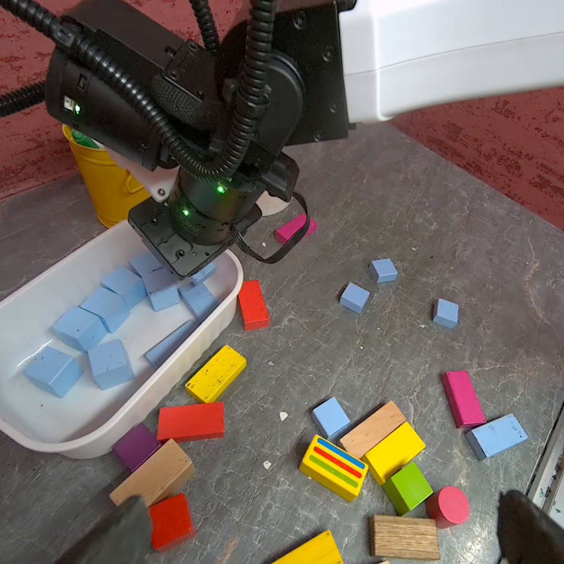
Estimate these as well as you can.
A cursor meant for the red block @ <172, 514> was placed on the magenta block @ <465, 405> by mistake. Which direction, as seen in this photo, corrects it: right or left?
left
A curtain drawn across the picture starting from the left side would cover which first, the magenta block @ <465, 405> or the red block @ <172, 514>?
the red block
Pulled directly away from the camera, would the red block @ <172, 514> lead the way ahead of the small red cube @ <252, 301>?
no
